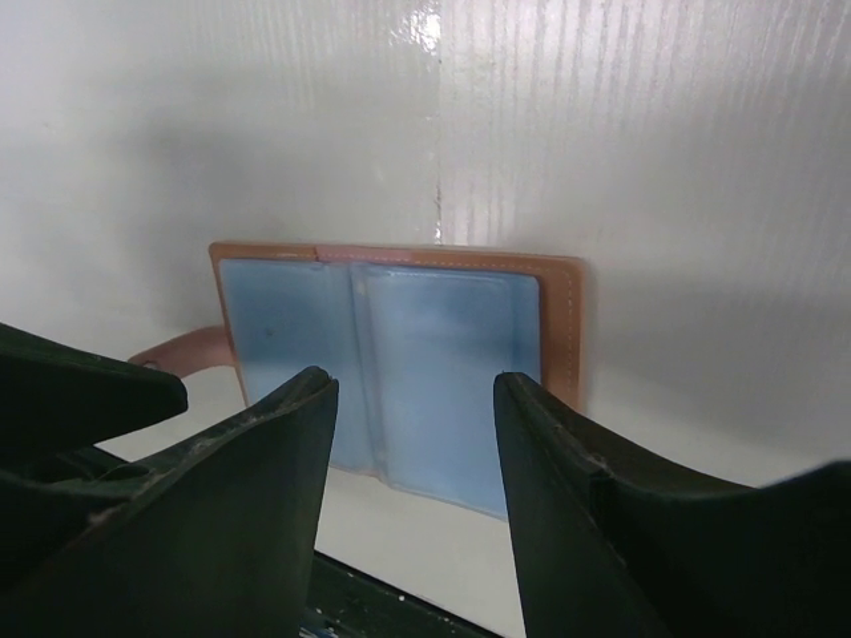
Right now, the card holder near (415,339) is 42mm from the gripper tips.
